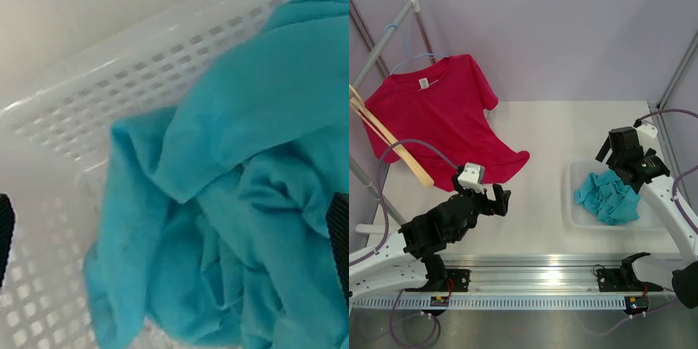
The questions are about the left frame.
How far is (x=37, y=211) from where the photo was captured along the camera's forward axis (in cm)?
33.3

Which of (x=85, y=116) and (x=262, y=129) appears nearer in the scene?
(x=262, y=129)

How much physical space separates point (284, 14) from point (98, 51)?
0.301ft

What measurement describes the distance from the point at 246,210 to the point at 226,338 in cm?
9.4

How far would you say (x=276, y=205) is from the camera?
0.882ft

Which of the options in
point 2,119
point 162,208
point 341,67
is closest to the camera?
point 341,67

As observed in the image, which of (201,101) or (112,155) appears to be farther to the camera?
(112,155)

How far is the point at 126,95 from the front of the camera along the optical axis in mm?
298

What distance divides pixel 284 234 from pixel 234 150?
4.9cm

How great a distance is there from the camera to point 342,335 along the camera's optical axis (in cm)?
25.6

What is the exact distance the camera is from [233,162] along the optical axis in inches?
11.10

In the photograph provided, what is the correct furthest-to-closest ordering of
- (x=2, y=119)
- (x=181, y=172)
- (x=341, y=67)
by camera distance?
(x=181, y=172), (x=2, y=119), (x=341, y=67)

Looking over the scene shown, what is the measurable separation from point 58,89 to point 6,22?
0.147 m

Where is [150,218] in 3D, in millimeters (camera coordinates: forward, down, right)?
(319, 25, -14)

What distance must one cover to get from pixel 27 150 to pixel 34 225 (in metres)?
0.045

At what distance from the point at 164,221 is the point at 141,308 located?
5.1cm

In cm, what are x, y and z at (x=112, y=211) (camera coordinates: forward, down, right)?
(32.3, 2.1, -3.6)

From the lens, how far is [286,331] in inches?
10.18

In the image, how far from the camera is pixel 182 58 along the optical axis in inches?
11.05

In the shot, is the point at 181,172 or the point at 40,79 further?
the point at 181,172

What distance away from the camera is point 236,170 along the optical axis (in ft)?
0.958

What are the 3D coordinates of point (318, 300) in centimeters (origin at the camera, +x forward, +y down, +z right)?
(25.0, 5.6, 6.4)

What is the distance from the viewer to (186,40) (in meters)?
0.266
